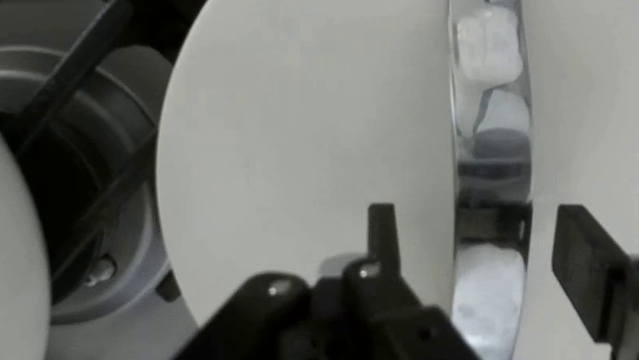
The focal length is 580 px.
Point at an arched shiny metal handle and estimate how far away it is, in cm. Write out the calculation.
Position in the image: (492, 106)
Edges: (454, 149), (531, 147)
Span in the image = sqrt((531 - 454)^2 + (149 - 147)^2) = 77 px
Actual span ≈ 2.1 cm
Distance from the camera = focal length * actual span / span in the image = 580 * 2.1 / 77 = 15.8 cm
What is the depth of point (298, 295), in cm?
11.5
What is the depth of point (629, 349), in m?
0.110
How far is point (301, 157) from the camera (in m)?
0.178
